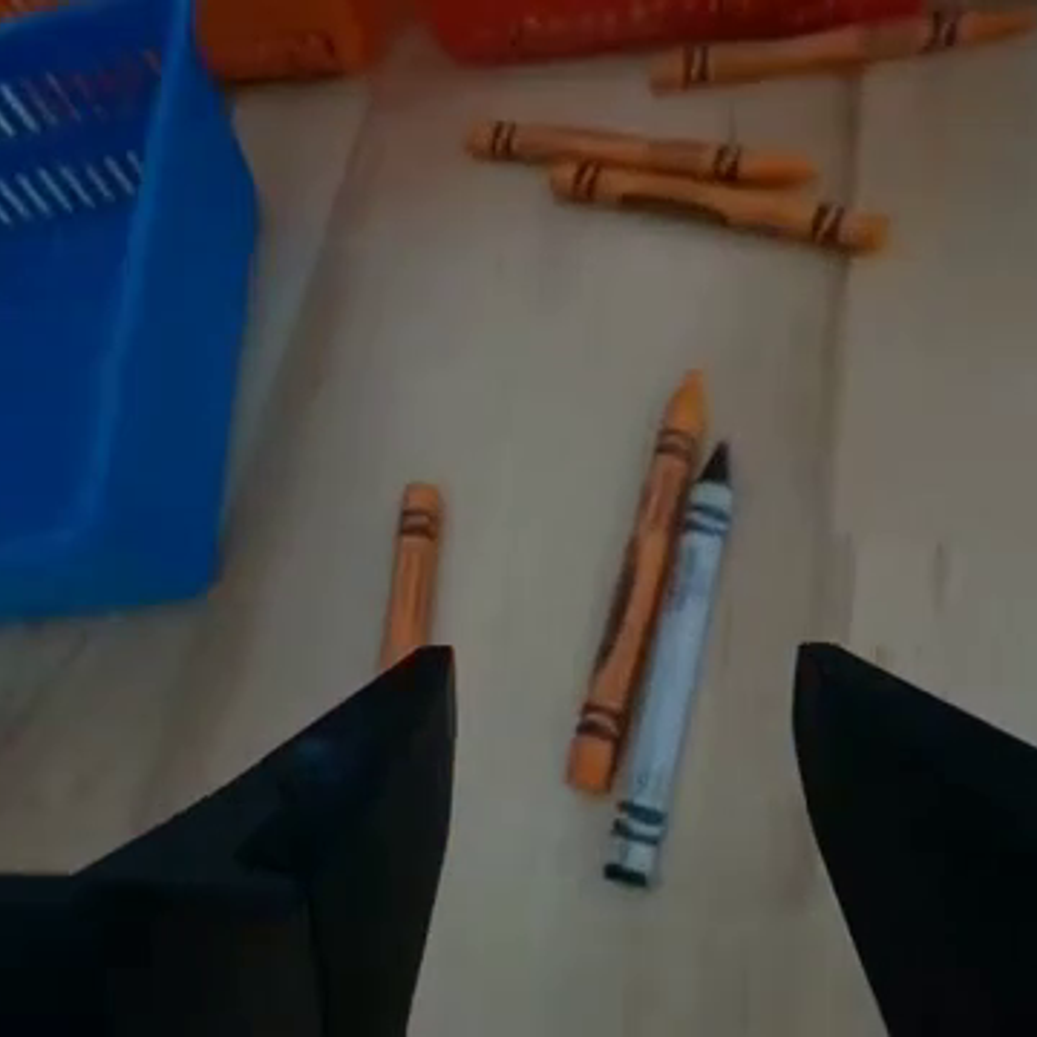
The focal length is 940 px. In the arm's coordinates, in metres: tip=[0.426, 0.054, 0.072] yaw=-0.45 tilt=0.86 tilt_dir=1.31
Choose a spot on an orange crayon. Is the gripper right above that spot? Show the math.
Orange crayon: pixel (603, 724)
Where the gripper would land: (685, 801)
Offset right in the image ≈ -0.013 m
Offset up in the image ≈ 0.014 m
Image right, in the arm's axes = (cos(yaw), sin(yaw)) = (cos(-0.45), sin(-0.45)) = (0.900, -0.435)
Image up, in the arm's axes = (-sin(yaw), cos(yaw)) = (0.435, 0.900)
Move = offset right * image right + offset up * image up = -0.013 * (0.900, -0.435) + 0.014 * (0.435, 0.900) = (-0.006, 0.018) m
New position = tip + move = (0.426, 0.054) + (-0.006, 0.018) = (0.420, 0.072) m
Distance to move = sqrt((-0.006)^2 + 0.018^2) = 0.019 m
Lined up (within 0.02 m)? 0.019 < 0.02, so yes
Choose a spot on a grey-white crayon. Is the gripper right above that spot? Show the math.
Grey-white crayon: pixel (666, 692)
Where the gripper would land: (685, 801)
Offset right in the image ≈ -0.002 m
Offset up in the image ≈ 0.019 m
Image right, in the arm's axes = (cos(yaw), sin(yaw)) = (cos(-0.45), sin(-0.45)) = (0.900, -0.435)
Image up, in the arm's axes = (-sin(yaw), cos(yaw)) = (0.435, 0.900)
Move = offset right * image right + offset up * image up = -0.002 * (0.900, -0.435) + 0.019 * (0.435, 0.900) = (0.006, 0.018) m
New position = tip + move = (0.426, 0.054) + (0.006, 0.018) = (0.432, 0.072) m
Distance to move = sqrt(0.006^2 + 0.018^2) = 0.019 m
Lined up (within 0.02 m)? 0.019 < 0.02, so yes
